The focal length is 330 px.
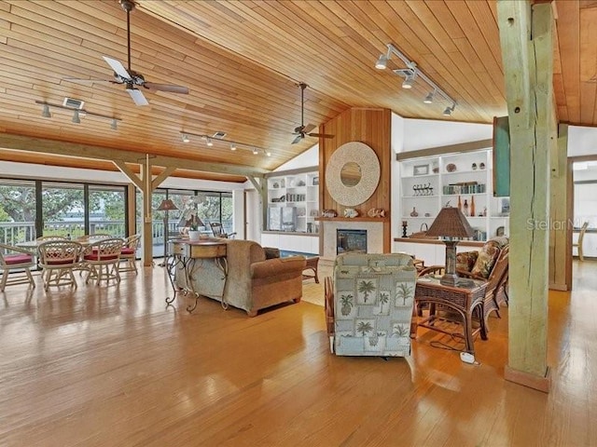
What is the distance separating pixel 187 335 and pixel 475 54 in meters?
4.20

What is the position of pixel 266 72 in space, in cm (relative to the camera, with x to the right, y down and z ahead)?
(-53, -249, 543)

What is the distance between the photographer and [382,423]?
2.05 m

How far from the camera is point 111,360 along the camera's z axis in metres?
2.93

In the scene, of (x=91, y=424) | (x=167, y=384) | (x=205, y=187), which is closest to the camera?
(x=91, y=424)

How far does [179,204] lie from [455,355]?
9174 millimetres

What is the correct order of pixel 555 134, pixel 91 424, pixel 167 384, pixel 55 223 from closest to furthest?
pixel 91 424 < pixel 167 384 < pixel 555 134 < pixel 55 223

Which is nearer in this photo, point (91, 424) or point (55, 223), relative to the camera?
point (91, 424)

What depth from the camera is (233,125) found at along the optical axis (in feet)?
23.4

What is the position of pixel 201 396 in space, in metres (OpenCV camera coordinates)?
(-0.69, 1.24, 2.36)

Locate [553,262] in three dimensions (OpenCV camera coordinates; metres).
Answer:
(4.19, 0.64, 5.42)

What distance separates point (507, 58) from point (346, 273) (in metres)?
1.88

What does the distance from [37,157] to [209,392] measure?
7.55 metres

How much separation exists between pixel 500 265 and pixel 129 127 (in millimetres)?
6605

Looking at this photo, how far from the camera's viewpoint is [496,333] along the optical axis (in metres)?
3.58

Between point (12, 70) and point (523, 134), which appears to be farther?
point (12, 70)

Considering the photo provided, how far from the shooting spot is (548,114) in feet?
7.73

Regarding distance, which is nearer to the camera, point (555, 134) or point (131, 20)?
point (131, 20)

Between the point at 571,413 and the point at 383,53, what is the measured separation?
12.2 ft

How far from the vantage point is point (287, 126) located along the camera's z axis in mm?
7652

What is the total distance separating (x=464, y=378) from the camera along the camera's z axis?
2602mm

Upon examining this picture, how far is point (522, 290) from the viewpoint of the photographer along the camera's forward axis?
96.1 inches

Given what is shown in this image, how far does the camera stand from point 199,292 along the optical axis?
5.05 meters
